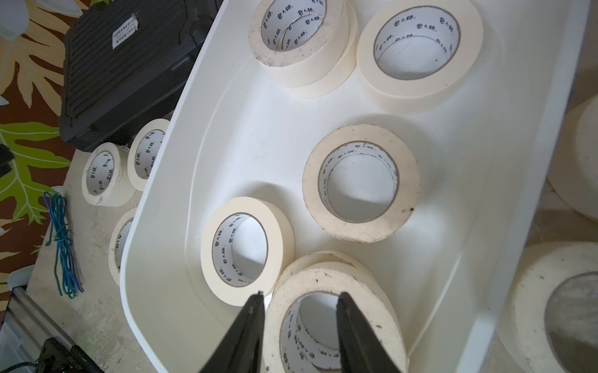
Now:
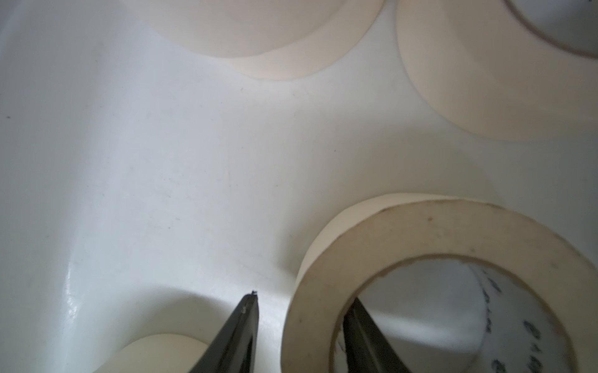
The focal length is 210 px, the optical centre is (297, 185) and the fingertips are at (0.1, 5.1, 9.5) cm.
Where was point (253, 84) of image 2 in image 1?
[302, 99]
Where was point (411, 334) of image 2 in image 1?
[360, 196]
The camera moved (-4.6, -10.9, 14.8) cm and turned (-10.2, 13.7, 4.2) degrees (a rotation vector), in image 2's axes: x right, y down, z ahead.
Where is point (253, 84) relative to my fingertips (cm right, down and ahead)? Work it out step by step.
In image 1: (302, 99)
Lens distortion: small, but non-square pixels can throw off triangulation
Depth by eye ≈ 11.6 cm
Right of the camera ≈ -2.4 cm
Down from the camera ≈ -5.3 cm
From the fingertips = (right, down, depth) - fingertips = (-2.4, -5.3, 11.6) - (0.1, 5.1, 9.5) = (-2.5, -10.4, 2.1) cm
Is that point where the fingertips would close? no
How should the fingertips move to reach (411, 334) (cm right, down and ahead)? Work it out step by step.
In image 1: (360, 196)
Lens distortion: small
Without the rotation = (360, 196) rotated by (10.2, -13.7, -4.2) degrees = (307, 156)
Shift in y = 156 - 334 = -178 px
Pixels from centre = 156 - 185 = -29 px
Depth = (focal length * move down - pixels from centre * move ahead) / shift = (210 * (-10.9) - (-29) * 14.8) / (-178) = (-2289 - (-429.2)) / (-178) = -1859.8 / (-178) = 10.4 cm
Right of the camera ≈ 5.7 cm
Down from the camera ≈ 6.9 cm
From the fingertips = (right, down, depth) - fingertips = (5.7, 6.9, 10.4) - (0.1, 5.1, 9.5) = (5.6, 1.8, 0.9) cm
Is that point where the fingertips would close? no
